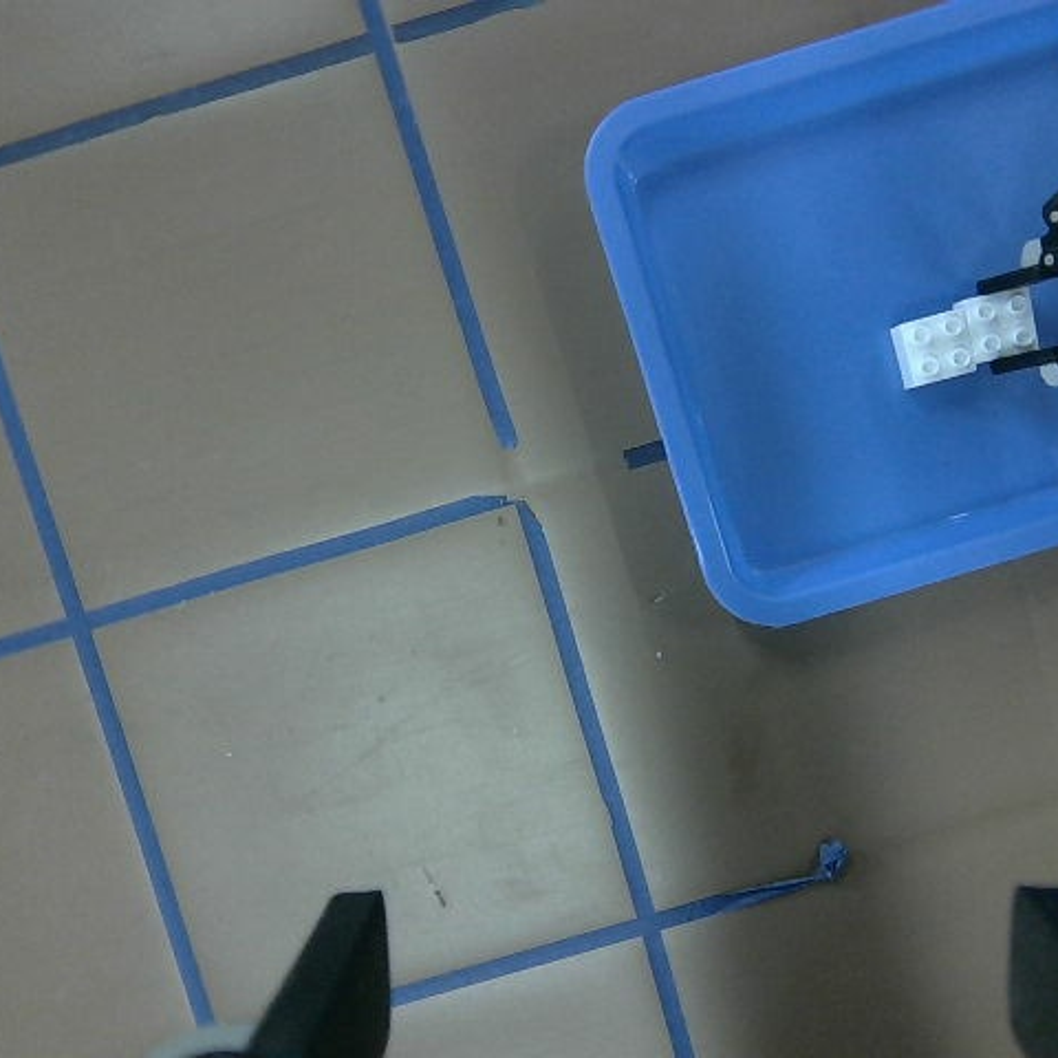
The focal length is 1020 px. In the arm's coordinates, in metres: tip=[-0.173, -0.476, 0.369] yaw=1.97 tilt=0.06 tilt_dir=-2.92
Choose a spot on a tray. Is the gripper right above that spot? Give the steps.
Tray: pixel (909, 571)
Where the gripper would land: (642, 608)
Gap right in the image ≈ 0.132 m
Gap up in the image ≈ 0.020 m
Image right, in the arm's axes = (cos(yaw), sin(yaw)) = (cos(1.97), sin(1.97)) = (-0.389, 0.921)
Image up, in the arm's axes = (-sin(yaw), cos(yaw)) = (-0.921, -0.389)
Move = gap right × image right + gap up × image up = 0.132 × (-0.389, 0.921) + 0.020 × (-0.921, -0.389) = (-0.070, 0.114) m
Target = tip + move = (-0.173, -0.476) + (-0.070, 0.114) = (-0.243, -0.362) m
Length of the move = √((-0.070)² + 0.114²) = 0.134 m
Lined up (within 0.02 m)? 0.134 ≥ 0.02, so no
